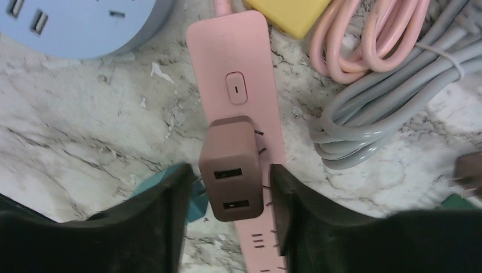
Trimming the image from the top edge downward, which of the brown two-port plug or the pink power strip stays visible longer?
the brown two-port plug
If you convert top-origin pixel y to y-up coordinates using y' = height - y, which has the larger y', the pink power strip or the brown two-port plug?
the pink power strip
